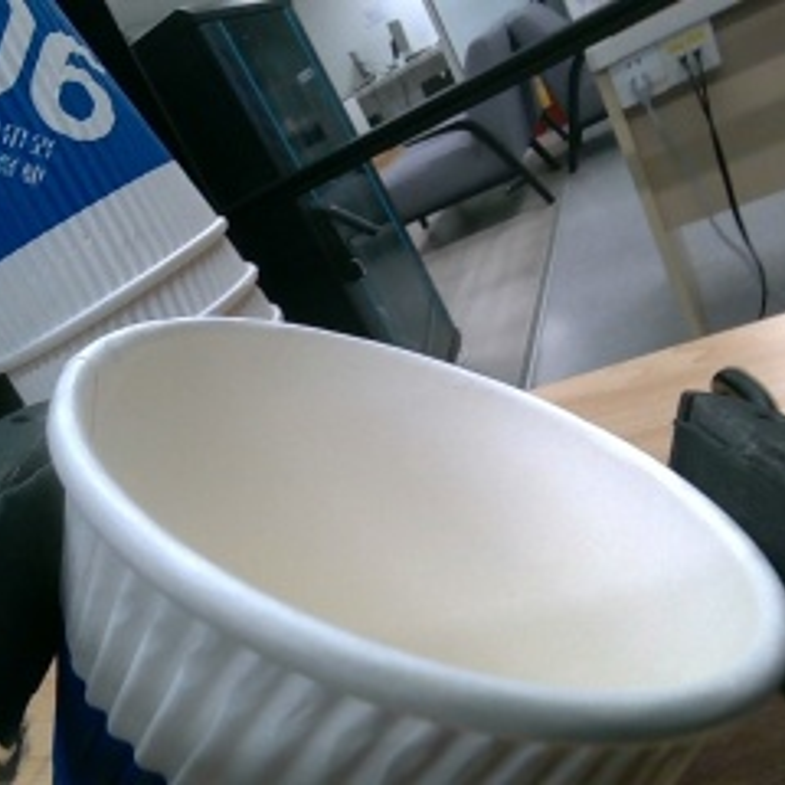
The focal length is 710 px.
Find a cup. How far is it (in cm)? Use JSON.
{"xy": [403, 554], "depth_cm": 9.7}
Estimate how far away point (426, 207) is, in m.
3.329
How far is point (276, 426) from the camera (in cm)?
9.5
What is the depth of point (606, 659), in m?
0.080
